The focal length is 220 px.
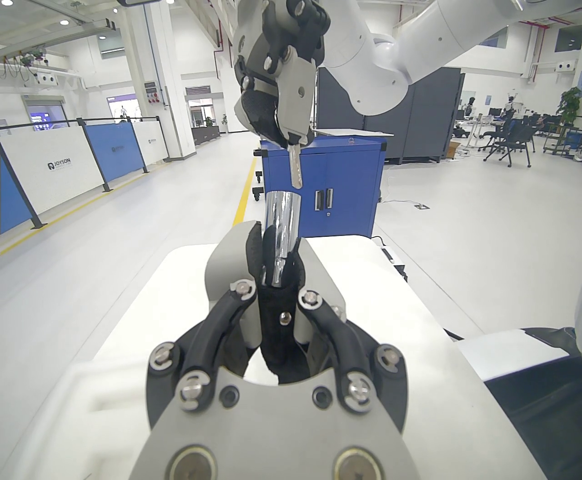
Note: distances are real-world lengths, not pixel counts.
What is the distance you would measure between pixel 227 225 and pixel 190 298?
179.1 centimetres

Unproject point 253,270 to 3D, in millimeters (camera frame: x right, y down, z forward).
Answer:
(-12, 12, 102)

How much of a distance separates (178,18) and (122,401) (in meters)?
8.365

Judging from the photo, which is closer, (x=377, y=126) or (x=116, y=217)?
(x=116, y=217)

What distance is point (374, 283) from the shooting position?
475 mm

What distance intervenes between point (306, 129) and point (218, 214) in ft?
8.027

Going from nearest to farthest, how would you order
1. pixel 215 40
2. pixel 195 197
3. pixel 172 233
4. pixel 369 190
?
pixel 369 190, pixel 172 233, pixel 195 197, pixel 215 40

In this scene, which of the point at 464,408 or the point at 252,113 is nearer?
the point at 252,113

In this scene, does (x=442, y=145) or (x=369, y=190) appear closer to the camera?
(x=369, y=190)

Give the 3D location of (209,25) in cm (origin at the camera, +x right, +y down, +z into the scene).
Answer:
(-186.1, -593.2, 549.9)

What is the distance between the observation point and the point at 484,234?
180.7cm

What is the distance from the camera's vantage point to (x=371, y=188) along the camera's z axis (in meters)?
1.167

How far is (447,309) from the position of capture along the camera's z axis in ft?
3.859

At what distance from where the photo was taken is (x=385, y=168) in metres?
3.938

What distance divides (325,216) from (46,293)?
198.8 cm

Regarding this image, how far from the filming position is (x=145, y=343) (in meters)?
0.371

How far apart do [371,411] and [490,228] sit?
2637mm

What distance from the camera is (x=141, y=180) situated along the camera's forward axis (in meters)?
4.292

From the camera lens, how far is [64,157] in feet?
9.684

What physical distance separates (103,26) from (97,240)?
194.78 inches

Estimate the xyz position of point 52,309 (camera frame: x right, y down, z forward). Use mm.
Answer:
(-1442, 416, 1290)

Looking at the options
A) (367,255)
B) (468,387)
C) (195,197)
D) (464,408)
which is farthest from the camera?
(195,197)

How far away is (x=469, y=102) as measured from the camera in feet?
16.930
